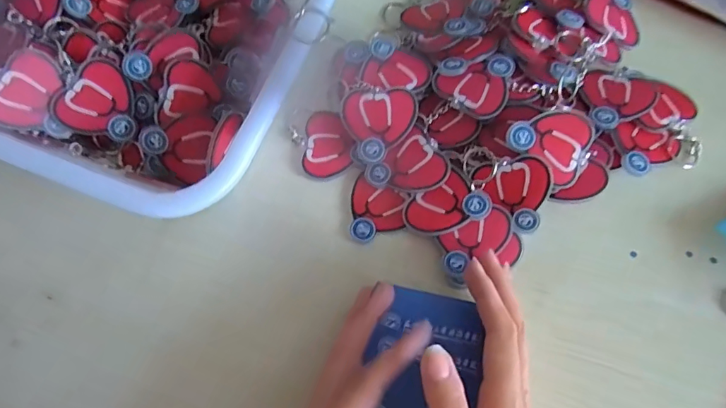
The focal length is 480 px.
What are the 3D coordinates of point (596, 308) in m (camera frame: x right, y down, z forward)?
(0.152, 0.068, 0.314)

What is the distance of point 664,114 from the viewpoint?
0.345 metres

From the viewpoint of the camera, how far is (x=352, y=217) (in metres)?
0.337

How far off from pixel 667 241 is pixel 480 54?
18.1cm

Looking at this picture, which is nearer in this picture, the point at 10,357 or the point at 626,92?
the point at 10,357

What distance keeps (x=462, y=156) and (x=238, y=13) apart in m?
0.196

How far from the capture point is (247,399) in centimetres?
30.7

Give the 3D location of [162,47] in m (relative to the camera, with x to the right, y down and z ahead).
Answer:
(-0.138, -0.108, 0.331)

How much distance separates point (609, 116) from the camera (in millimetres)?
337

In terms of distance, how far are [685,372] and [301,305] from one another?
248 millimetres

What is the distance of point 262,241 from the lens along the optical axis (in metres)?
0.339

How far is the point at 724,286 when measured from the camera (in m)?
0.314

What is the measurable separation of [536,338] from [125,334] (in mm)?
272

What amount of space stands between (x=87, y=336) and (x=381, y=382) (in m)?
0.207

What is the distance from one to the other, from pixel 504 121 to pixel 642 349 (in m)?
0.173

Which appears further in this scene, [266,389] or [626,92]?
[626,92]

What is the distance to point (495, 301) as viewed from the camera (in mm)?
265

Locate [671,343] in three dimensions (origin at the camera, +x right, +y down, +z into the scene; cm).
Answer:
(19.7, 8.9, 30.8)

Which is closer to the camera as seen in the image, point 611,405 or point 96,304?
point 611,405

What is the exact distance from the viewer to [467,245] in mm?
320

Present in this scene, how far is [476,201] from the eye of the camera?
32.3 centimetres
